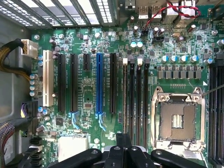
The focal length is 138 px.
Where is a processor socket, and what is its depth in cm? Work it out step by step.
Position in the image: (177, 121)
Edge pixels: (151, 117), (204, 119)
Size in the image = √((204 − 151)² + (119 − 117)²) = 53 px
True size ≈ 7.8 cm
Distance = focal length × true size / size in the image = 138 × 7.8 / 53 = 20.3 cm
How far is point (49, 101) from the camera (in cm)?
21.1
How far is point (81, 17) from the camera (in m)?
0.187
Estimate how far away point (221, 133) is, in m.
0.195
